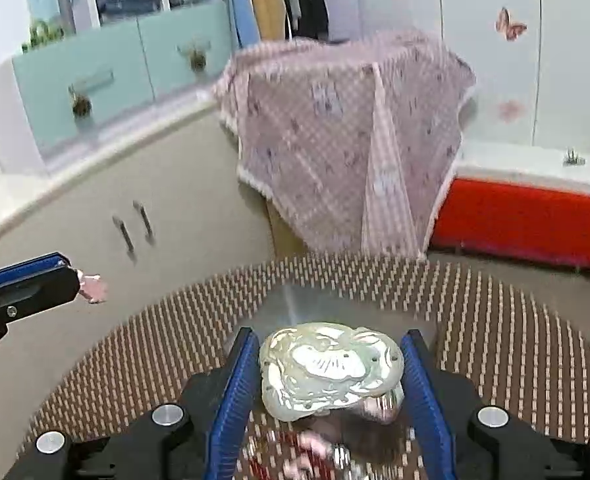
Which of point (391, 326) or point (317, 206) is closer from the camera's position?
point (391, 326)

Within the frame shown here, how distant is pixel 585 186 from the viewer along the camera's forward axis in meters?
1.126

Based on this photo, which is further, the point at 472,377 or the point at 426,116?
the point at 426,116

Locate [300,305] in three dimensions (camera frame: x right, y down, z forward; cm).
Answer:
(0.4, 5.4, 33.3)

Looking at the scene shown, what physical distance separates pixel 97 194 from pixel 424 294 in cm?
73.7

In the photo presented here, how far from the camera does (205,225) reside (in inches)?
45.53

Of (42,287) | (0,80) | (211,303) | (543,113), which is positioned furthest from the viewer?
(543,113)

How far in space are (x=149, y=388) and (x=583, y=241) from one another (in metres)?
1.425

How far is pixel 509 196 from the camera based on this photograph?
1.253 meters

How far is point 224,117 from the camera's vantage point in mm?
1129

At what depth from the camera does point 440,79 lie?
3.966 feet

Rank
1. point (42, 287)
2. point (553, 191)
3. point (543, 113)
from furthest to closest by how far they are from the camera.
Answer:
point (543, 113) → point (553, 191) → point (42, 287)

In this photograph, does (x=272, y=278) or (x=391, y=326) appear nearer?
(x=391, y=326)

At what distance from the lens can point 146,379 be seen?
36.7cm

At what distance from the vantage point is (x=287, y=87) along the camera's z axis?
3.463ft

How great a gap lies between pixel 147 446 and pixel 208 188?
43.61 inches

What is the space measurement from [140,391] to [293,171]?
907 millimetres

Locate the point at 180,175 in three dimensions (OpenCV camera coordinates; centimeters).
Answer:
(-30.4, -17.0, 104.1)

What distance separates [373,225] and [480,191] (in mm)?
539

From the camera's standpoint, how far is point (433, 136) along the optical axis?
1.265m

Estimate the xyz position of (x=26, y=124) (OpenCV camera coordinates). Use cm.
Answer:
(-61.7, -25.8, 75.1)

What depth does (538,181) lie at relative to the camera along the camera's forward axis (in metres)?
1.220

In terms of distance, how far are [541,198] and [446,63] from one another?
1.851ft
